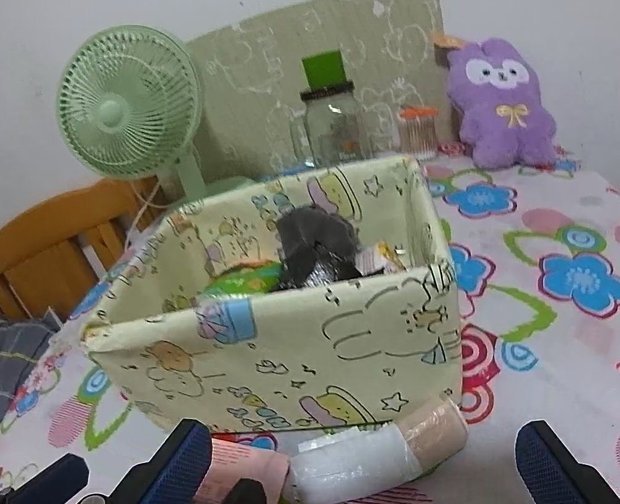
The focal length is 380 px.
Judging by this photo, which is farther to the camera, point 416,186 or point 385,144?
point 385,144

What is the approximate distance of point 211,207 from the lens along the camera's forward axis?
11.76 inches

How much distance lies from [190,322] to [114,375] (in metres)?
0.072

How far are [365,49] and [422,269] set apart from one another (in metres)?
0.524

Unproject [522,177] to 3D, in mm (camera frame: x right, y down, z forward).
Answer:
(258, -102, 418)

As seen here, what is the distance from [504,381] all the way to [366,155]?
0.377 meters

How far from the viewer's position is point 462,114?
0.483 m

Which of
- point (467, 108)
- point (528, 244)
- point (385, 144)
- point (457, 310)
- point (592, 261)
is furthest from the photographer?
point (385, 144)

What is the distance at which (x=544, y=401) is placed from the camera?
168 mm

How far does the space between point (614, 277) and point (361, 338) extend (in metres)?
0.228

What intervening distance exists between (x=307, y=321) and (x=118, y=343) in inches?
3.87

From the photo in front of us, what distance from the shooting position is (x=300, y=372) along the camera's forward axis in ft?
0.555

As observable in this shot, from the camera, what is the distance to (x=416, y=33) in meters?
0.515

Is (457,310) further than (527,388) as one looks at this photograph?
No

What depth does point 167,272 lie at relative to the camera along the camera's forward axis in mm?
268

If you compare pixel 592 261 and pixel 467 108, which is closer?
pixel 592 261

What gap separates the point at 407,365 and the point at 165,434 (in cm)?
17.8

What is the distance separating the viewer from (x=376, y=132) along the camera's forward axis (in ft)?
2.003

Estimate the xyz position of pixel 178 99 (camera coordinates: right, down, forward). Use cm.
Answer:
(-16.5, -19.1, 42.7)

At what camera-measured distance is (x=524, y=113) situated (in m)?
0.421

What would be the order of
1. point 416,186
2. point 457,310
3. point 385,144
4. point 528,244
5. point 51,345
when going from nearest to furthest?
point 457,310 → point 416,186 → point 528,244 → point 51,345 → point 385,144

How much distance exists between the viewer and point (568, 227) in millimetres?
302

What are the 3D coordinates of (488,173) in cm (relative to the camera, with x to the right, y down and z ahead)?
(22.4, -10.9, 44.7)
